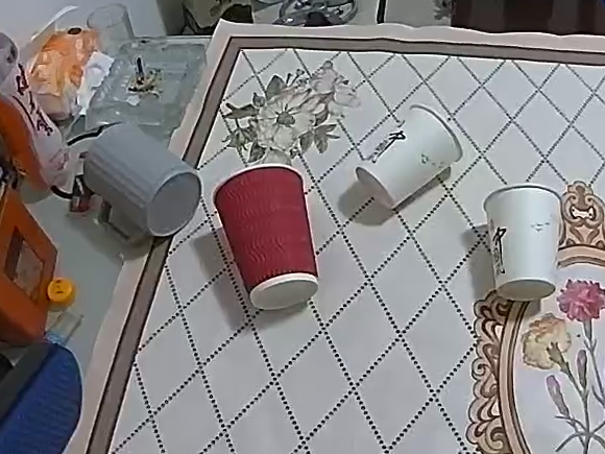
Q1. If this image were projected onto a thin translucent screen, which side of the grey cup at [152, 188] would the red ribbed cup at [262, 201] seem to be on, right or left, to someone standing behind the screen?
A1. left

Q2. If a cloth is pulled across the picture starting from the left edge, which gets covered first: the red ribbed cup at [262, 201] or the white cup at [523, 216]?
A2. the red ribbed cup

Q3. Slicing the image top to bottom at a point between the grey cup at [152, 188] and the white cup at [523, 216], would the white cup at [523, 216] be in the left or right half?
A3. right

